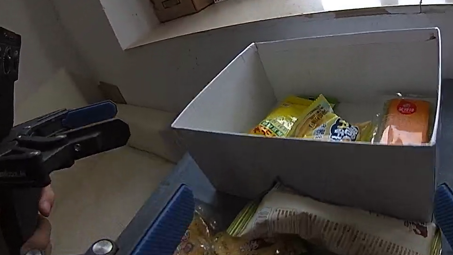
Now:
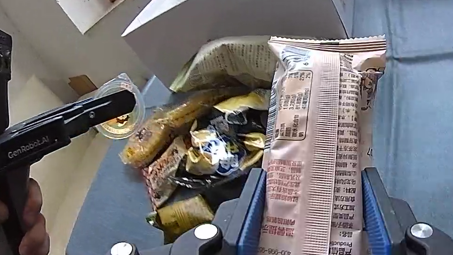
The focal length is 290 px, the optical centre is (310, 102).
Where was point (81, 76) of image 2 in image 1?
[111, 85]
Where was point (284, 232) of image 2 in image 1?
out of view
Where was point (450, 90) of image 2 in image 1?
out of view
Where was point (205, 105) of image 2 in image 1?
out of view
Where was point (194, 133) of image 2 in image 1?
out of view
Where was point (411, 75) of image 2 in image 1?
out of view
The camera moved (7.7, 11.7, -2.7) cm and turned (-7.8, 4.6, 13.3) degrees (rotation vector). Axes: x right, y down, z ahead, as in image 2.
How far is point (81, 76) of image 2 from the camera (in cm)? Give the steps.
Same point in image 1: (111, 85)
Lens distortion: too large to triangulate
Depth by eye: about 100.5 cm
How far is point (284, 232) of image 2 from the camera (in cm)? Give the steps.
Same point in image 1: out of view, so can't triangulate
Depth by eye: about 9.2 cm
